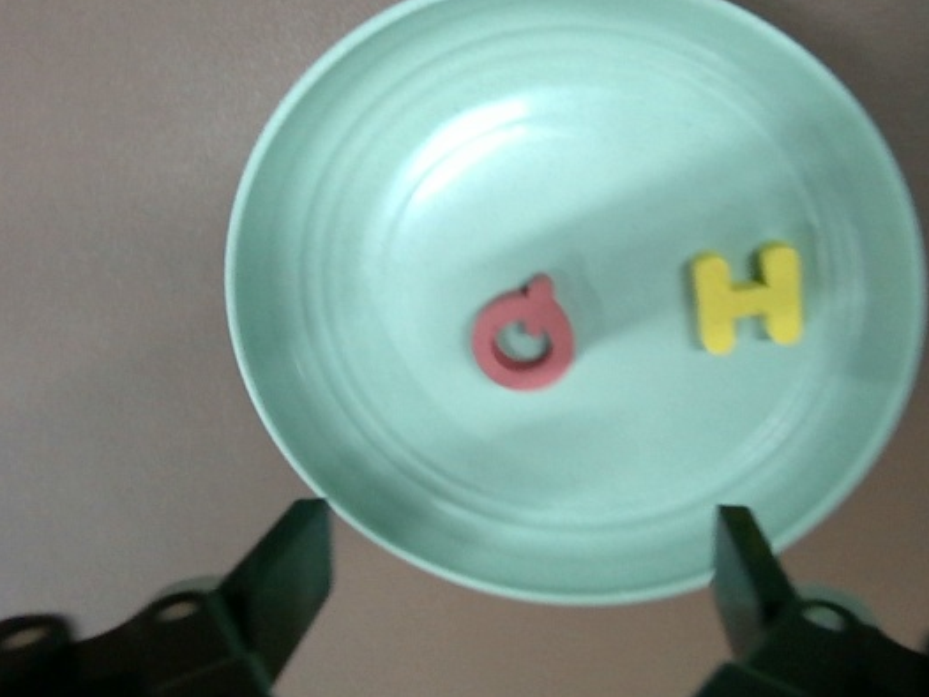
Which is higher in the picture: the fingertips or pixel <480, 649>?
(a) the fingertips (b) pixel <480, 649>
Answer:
(a)
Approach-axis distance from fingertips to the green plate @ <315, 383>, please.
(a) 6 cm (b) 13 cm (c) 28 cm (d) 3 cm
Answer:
(a)
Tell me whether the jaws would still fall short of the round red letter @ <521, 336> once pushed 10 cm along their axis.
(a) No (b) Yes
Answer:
(a)
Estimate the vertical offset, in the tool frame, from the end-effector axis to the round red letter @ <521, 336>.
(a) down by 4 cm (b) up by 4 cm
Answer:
(b)
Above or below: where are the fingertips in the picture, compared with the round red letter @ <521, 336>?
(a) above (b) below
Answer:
(b)
